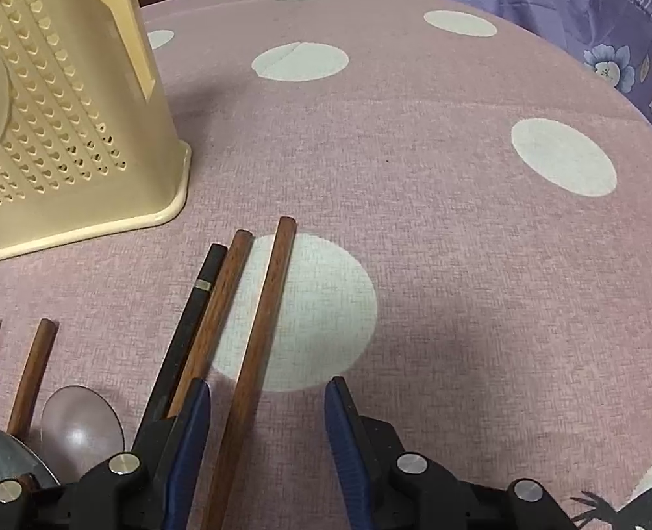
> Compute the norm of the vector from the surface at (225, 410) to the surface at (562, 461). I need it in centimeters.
It's about 12.1cm.
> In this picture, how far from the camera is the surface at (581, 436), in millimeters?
The depth is 113mm.
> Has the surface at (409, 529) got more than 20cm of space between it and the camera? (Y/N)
N
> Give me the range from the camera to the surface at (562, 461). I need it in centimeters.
Around 10.9cm.
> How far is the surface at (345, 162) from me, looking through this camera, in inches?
About 7.7in from the camera.
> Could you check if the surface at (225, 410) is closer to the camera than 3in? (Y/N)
N
